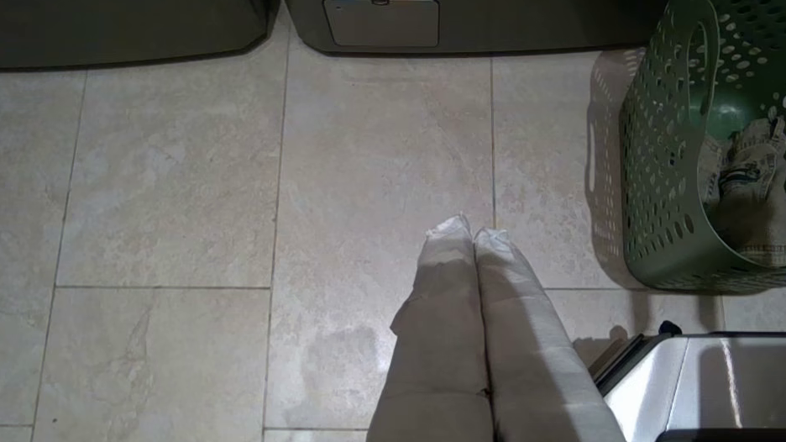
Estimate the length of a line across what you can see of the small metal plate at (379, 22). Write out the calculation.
Real span ~ 16.7 cm
Edges: (328, 22), (438, 24)
Span in the image = sqrt((438 - 328)**2 + (24 - 22)**2) = 110 px
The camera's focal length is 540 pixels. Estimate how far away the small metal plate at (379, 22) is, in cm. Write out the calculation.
Depth = focal length * real span / span in the image = 540 * 16.7 / 110 = 82.0 cm
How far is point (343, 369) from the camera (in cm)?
82.9
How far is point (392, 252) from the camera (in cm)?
85.9
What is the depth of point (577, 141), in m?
0.882
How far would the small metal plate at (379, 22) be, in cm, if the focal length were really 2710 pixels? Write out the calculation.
Depth = focal length * real span / span in the image = 2710 * 16.7 / 110 = 411.4 cm
